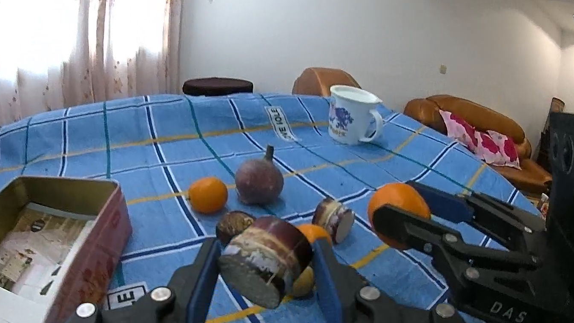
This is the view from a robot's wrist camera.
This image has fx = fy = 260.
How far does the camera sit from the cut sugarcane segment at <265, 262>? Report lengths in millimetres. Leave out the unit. 97
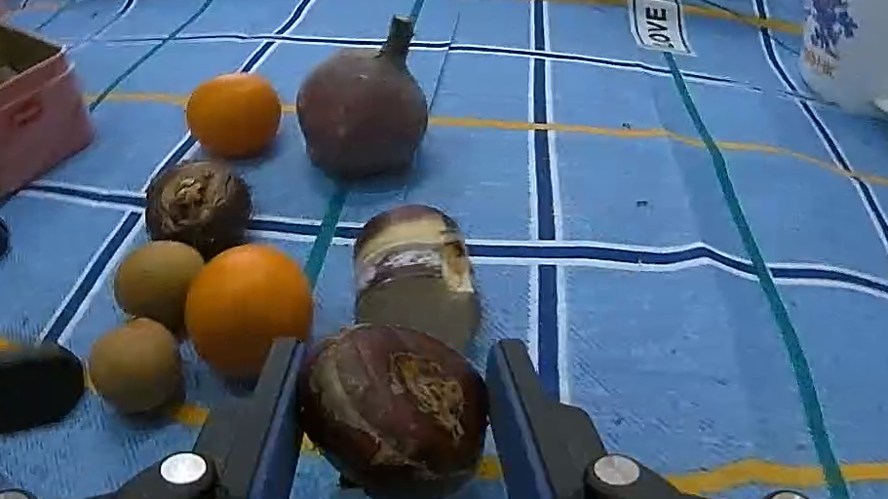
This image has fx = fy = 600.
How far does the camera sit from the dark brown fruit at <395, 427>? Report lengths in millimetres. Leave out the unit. 97
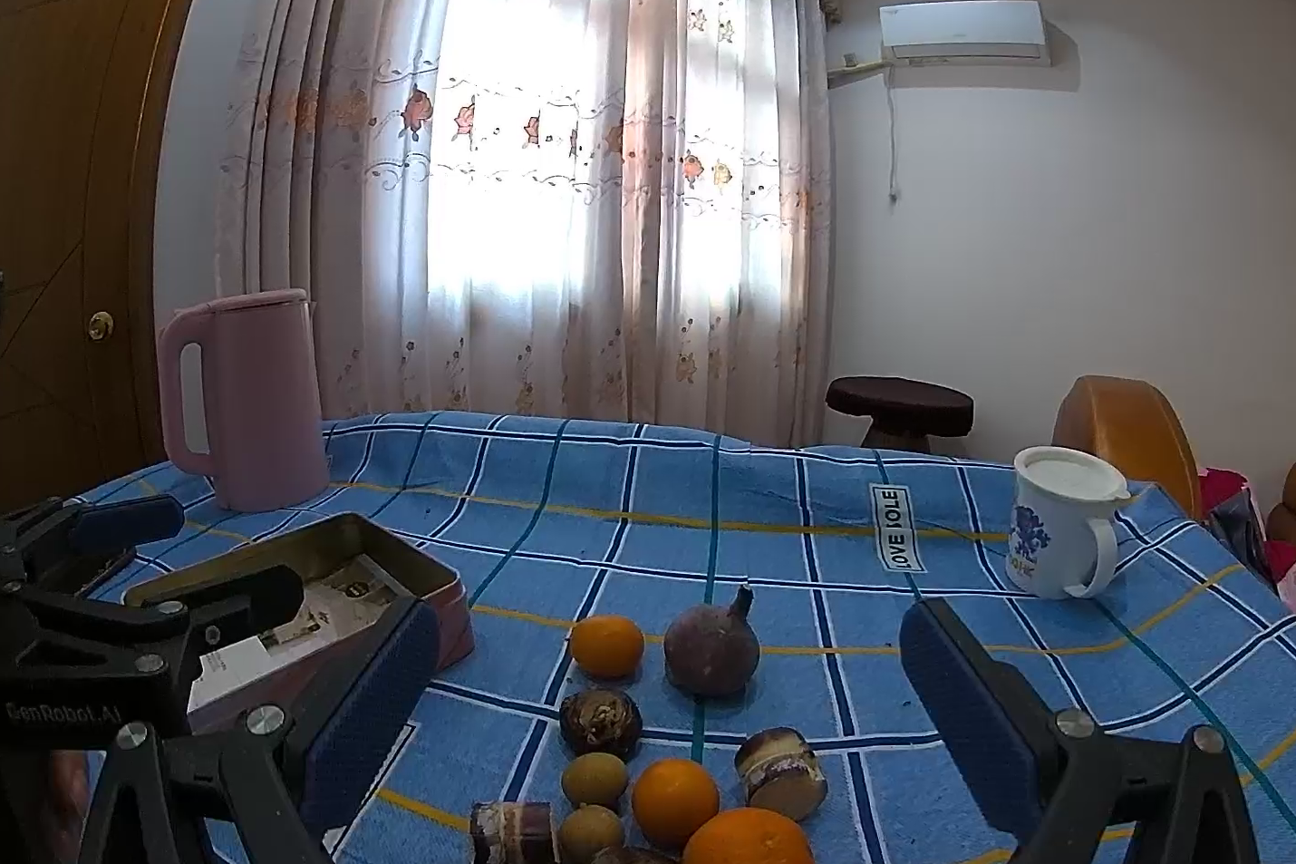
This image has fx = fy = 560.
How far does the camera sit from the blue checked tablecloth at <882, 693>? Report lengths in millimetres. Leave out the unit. 263
